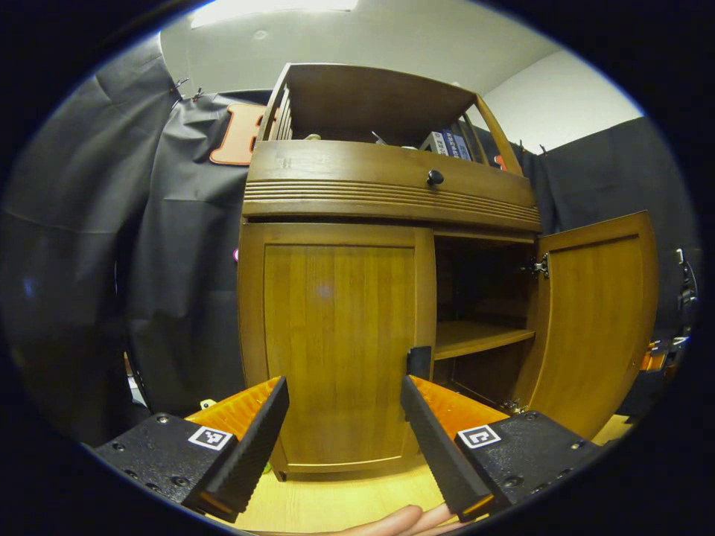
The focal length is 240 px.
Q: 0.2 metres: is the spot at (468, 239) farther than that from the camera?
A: Yes
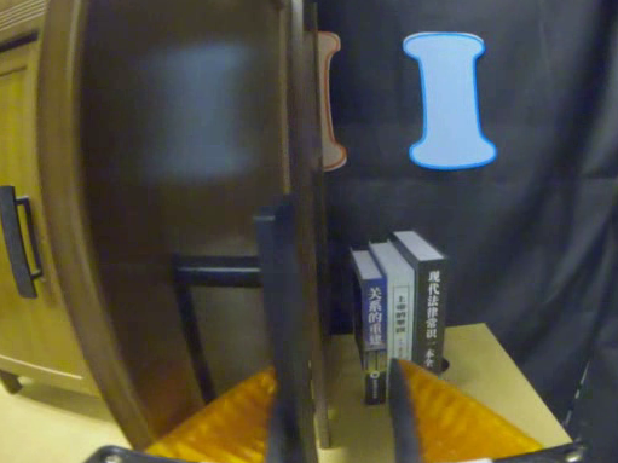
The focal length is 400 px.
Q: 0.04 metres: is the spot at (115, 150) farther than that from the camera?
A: Yes
